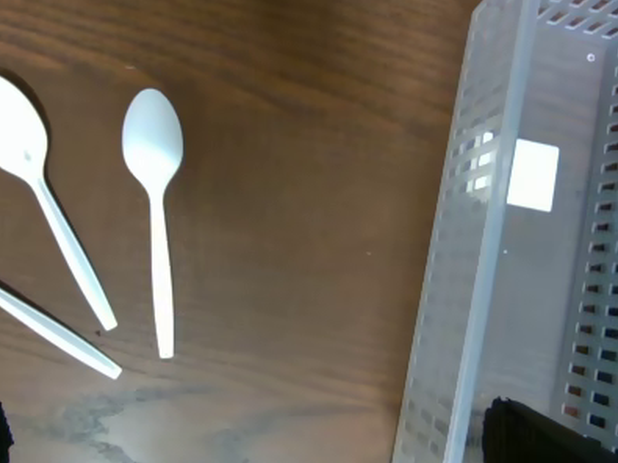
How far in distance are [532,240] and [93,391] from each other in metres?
0.30

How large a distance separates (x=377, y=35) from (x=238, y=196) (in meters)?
0.14

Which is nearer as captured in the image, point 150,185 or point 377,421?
point 150,185

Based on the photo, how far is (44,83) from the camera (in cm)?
30.0

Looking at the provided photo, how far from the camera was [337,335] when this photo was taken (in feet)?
1.09

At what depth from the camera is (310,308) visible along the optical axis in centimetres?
32.8

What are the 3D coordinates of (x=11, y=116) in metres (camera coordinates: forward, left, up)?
(0.287, 0.179, 0.070)

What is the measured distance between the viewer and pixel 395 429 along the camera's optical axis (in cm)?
33.6

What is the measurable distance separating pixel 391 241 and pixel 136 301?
16.9 cm

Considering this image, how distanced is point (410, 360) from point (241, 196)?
0.15m

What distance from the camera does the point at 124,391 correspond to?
0.30 metres

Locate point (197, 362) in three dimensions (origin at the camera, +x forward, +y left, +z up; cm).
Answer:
(31.0, 7.0, -8.2)

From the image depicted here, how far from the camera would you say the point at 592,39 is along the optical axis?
380mm

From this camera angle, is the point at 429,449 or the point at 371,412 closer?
the point at 429,449

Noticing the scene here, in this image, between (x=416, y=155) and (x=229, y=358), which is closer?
(x=229, y=358)

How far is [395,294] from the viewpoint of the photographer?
34.2cm

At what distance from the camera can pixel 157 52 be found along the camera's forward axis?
1.041 ft

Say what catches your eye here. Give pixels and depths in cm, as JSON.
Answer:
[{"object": "bin", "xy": [549, 263], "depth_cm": 36.7}]
